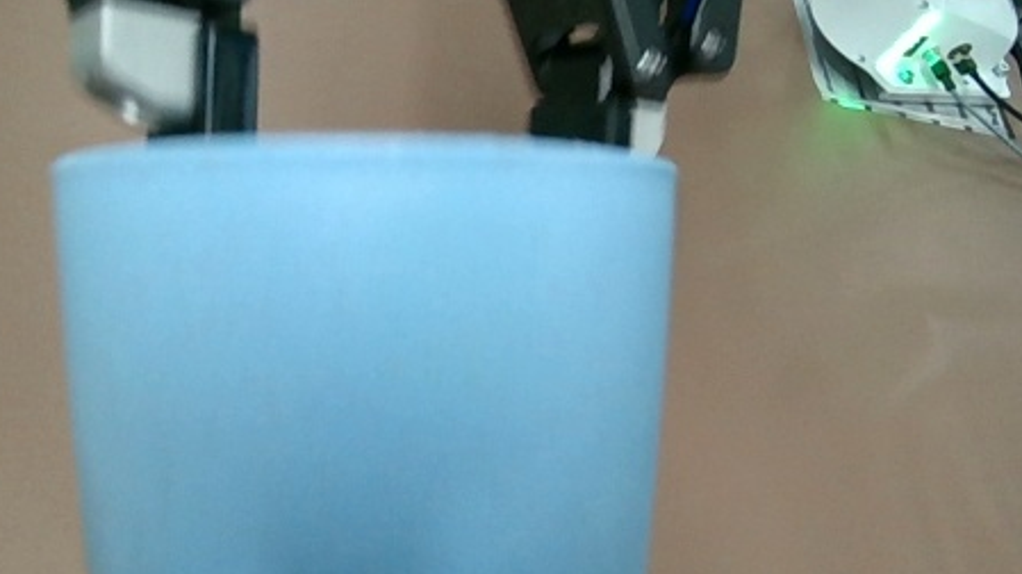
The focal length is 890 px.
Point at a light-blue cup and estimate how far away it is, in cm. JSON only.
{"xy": [365, 358], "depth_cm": 8.1}
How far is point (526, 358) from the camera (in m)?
0.086
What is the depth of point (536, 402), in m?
0.088
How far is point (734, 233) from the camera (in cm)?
74.6
